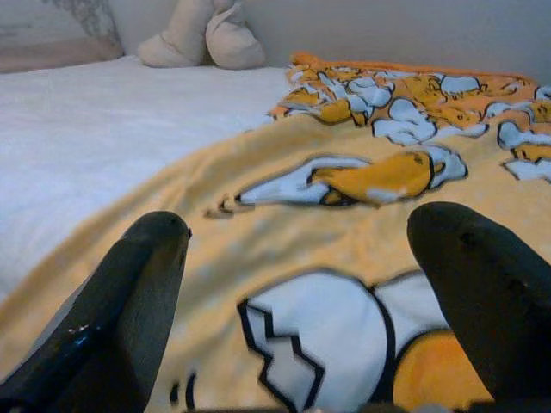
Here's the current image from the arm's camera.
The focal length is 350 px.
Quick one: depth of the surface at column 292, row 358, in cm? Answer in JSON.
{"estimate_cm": 21.8}
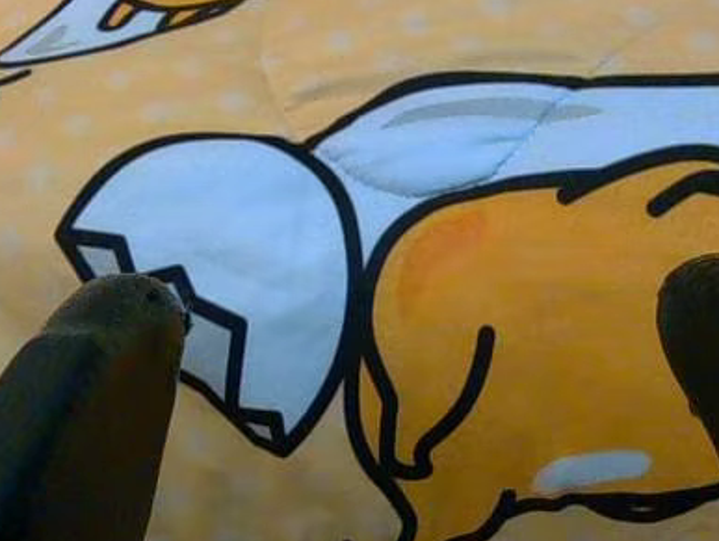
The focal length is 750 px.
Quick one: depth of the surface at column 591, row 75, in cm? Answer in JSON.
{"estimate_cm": 24.5}
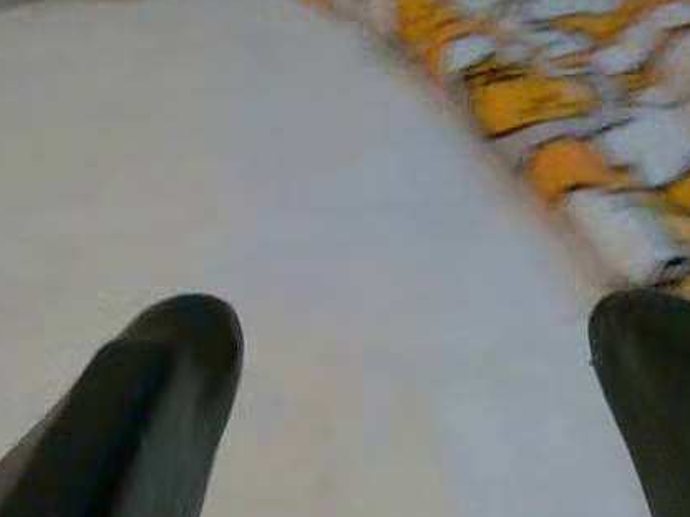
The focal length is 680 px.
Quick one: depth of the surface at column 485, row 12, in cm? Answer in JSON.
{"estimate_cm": 76.5}
